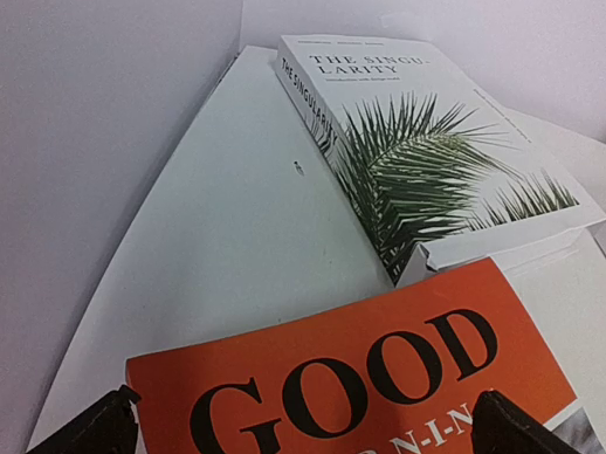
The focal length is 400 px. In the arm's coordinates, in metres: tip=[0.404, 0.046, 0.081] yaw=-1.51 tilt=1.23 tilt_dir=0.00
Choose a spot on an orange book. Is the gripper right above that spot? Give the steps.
Orange book: at (345, 403)
Going straight down, the gripper lands at: (288, 449)
Offset right in the image ≈ 0.021 m
Offset up in the image ≈ 0.019 m
Image right, in the arm's axes = (cos(yaw), sin(yaw)) = (cos(-1.51), sin(-1.51)) = (0.061, -0.998)
Image up, in the arm's axes = (-sin(yaw), cos(yaw)) = (0.998, 0.061)
Move = offset right · image right + offset up · image up = 0.021 · (0.061, -0.998) + 0.019 · (0.998, 0.061) = (0.020, -0.020) m
Goal = tip + move = (0.404, 0.046) + (0.020, -0.020) = (0.424, 0.026) m
Distance to move = √(0.020² + (-0.020)²) = 0.028 m
Lined up (within 0.02 m)? 0.028 ≥ 0.02, so no
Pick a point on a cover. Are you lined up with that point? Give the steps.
Cover: at (433, 165)
Going straight down, the gripper lands at: (288, 449)
Offset right in the image ≈ 0.087 m
Offset up in the image ≈ 0.166 m
Image right, in the arm's axes = (cos(yaw), sin(yaw)) = (cos(-1.51), sin(-1.51)) = (0.061, -0.998)
Image up, in the arm's axes = (-sin(yaw), cos(yaw)) = (0.998, 0.061)
Move = offset right · image right + offset up · image up = 0.087 · (0.061, -0.998) + 0.166 · (0.998, 0.061) = (0.171, -0.077) m
Goal = tip + move = (0.404, 0.046) + (0.171, -0.077) = (0.575, -0.031) m
Distance to move = √(0.171² + (-0.077)²) = 0.188 m
Lined up (within 0.02 m)? 0.188 ≥ 0.02, so no
